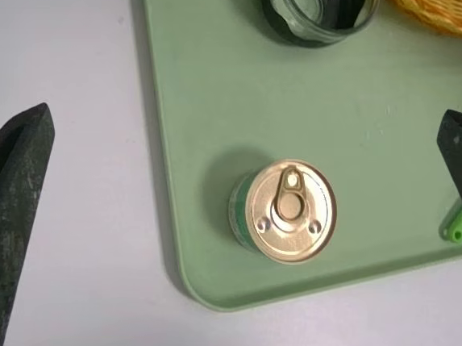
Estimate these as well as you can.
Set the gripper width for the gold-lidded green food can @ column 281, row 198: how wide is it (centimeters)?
7.0cm
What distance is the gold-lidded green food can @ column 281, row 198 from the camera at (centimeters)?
33.1cm
